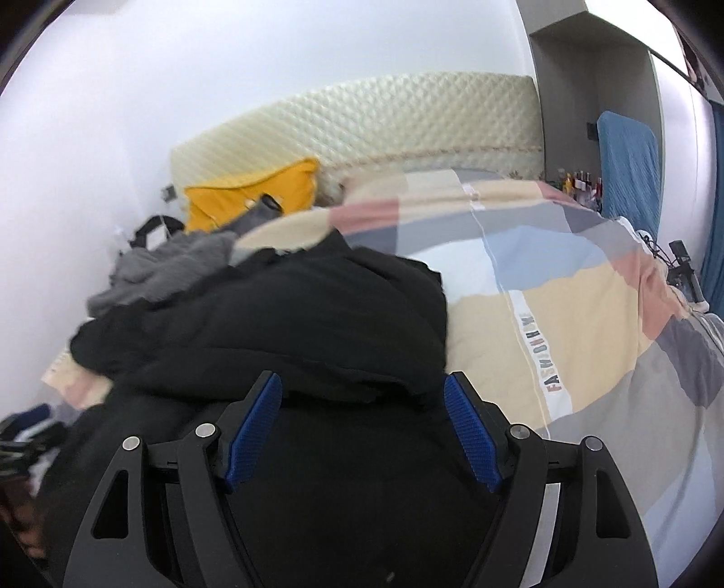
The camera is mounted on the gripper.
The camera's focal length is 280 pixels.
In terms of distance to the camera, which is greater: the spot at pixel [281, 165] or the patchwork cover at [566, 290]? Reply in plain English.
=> As for the spot at pixel [281, 165] and the patchwork cover at [566, 290], the farther away is the spot at pixel [281, 165].
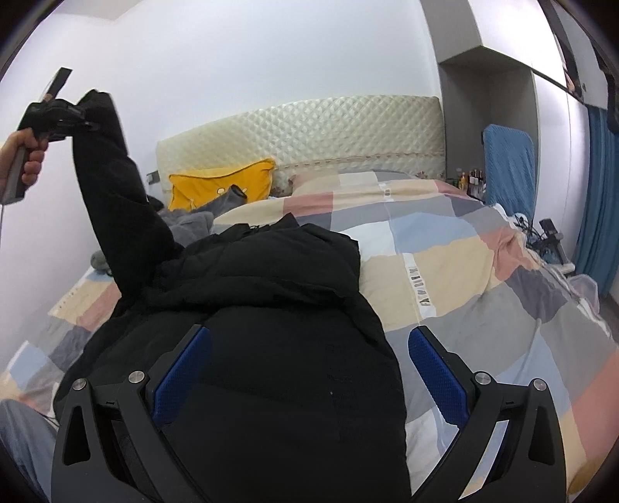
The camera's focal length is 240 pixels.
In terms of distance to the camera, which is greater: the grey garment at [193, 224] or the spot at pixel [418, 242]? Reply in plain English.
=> As for the grey garment at [193, 224] and the spot at pixel [418, 242], the farther away is the grey garment at [193, 224].
